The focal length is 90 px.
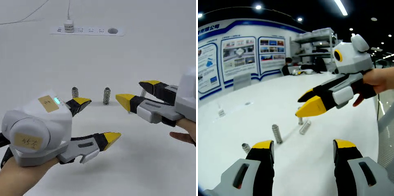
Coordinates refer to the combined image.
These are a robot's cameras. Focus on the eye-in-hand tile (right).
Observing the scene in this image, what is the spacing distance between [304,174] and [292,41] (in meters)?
3.321

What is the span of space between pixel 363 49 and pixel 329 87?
0.378 feet

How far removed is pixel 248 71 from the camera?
1.891 meters

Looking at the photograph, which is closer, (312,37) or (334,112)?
(334,112)

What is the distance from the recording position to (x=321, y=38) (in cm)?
209.9

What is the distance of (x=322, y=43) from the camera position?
3257 millimetres

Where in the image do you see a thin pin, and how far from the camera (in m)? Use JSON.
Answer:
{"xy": [300, 120], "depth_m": 0.261}

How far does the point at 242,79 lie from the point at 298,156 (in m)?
1.796

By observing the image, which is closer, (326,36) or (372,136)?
(372,136)

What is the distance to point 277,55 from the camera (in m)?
2.398

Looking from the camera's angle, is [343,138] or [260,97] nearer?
[343,138]

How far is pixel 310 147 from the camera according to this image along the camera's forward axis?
18.1cm

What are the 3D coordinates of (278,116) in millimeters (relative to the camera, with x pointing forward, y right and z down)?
(318, -66, 70)

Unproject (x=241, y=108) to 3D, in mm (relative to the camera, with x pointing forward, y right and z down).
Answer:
(404, -303, 55)

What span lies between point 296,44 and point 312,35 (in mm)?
873

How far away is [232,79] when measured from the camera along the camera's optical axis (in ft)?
5.335

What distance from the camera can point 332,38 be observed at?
2047mm

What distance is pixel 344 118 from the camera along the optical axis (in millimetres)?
263
